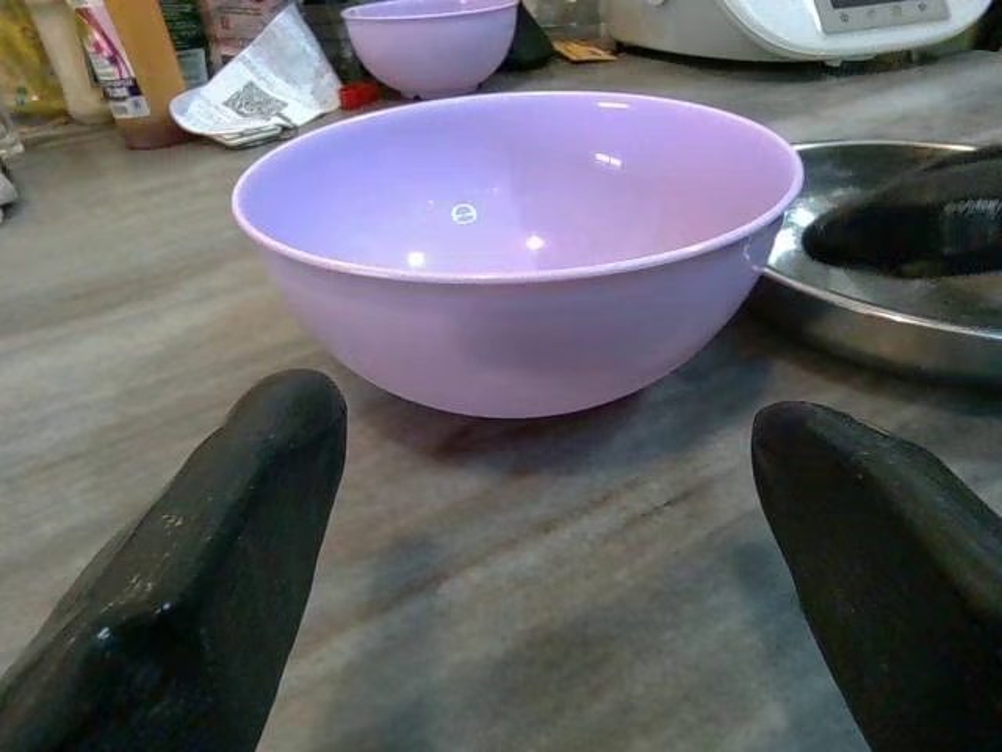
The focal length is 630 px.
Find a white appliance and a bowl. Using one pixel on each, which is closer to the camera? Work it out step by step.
White appliance: at (731, 30), depth ~ 48.0 cm
Bowl: at (526, 254), depth ~ 22.4 cm
Compare the depths: 22.4 < 48.0
Answer: bowl
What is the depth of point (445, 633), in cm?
12.6
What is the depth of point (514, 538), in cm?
14.5
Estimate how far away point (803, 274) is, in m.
0.224
